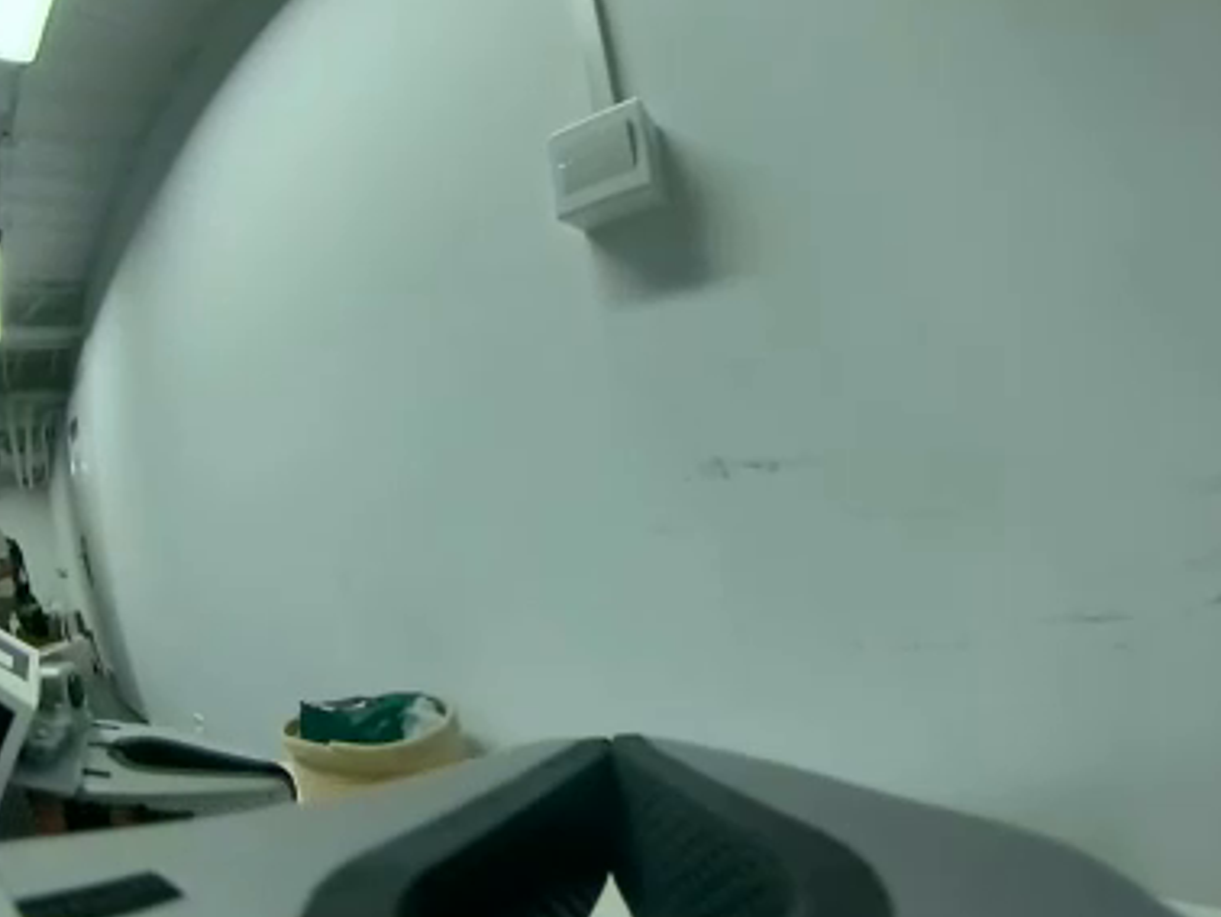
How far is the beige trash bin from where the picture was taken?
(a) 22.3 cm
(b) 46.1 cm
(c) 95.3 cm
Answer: (b)
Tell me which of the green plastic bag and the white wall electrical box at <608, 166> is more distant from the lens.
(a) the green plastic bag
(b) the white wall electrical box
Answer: (a)
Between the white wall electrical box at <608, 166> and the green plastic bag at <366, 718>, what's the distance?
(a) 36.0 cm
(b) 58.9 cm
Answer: (b)
